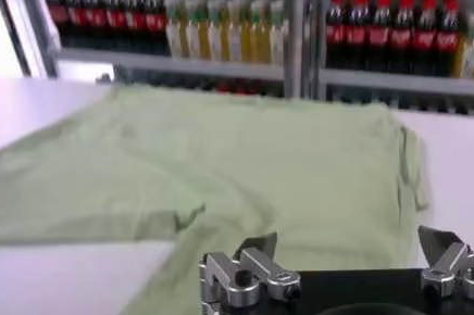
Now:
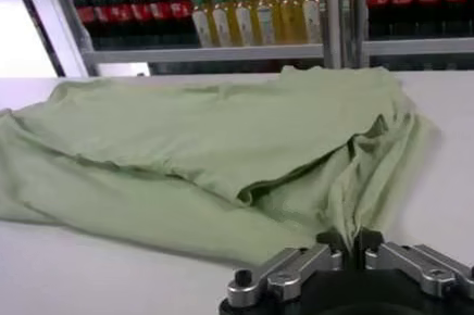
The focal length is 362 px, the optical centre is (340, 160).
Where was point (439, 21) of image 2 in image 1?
[386, 60]
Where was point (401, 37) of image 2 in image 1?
[353, 70]
